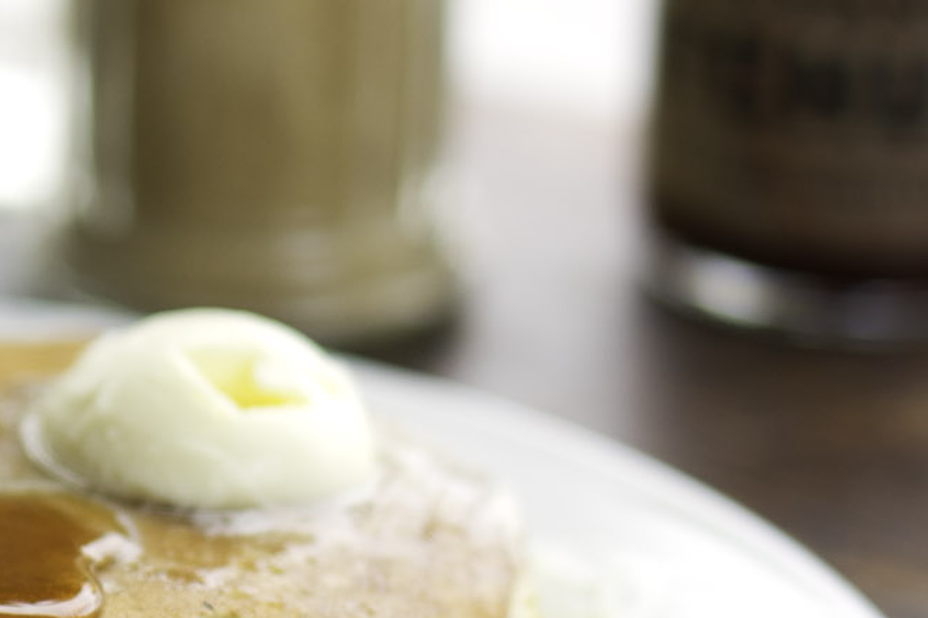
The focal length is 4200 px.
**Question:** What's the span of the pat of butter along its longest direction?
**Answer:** Approximately 4.1 centimetres.

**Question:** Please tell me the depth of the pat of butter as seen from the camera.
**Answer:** Approximately 51.3 centimetres.

